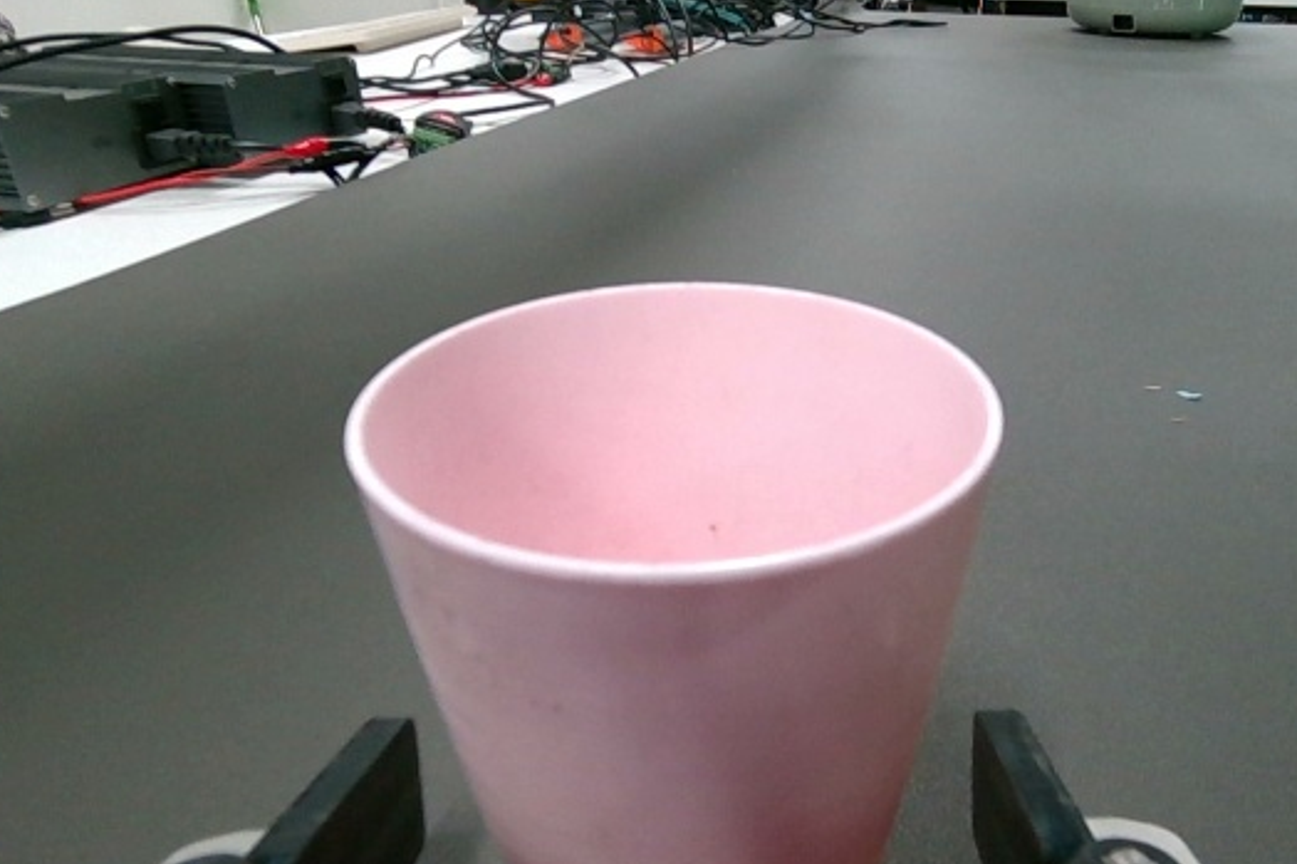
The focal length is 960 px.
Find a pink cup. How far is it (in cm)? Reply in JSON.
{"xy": [674, 516], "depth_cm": 15.4}
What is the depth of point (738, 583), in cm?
8.2
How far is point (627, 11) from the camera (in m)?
1.291
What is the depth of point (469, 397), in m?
0.127
